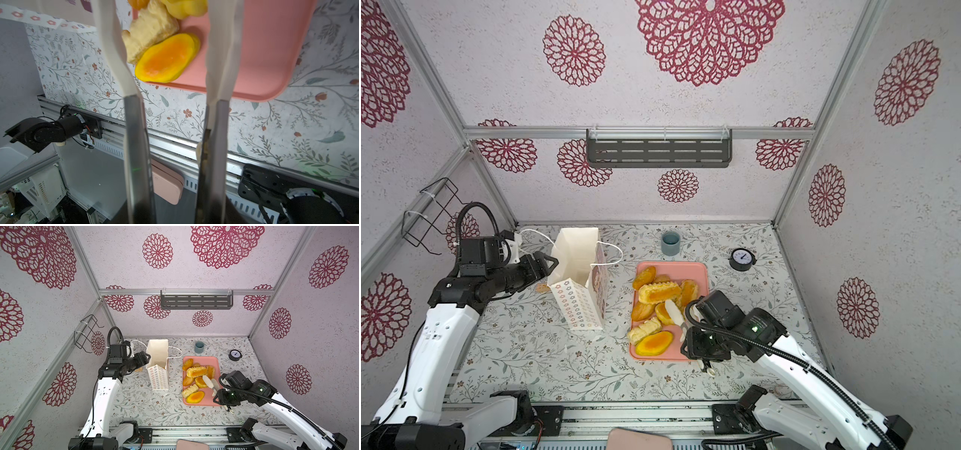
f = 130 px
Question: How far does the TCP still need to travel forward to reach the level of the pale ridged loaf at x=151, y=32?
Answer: approx. 15.1 centimetres

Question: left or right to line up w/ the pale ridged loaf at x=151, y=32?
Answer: left

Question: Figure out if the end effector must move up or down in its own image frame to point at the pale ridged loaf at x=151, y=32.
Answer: up

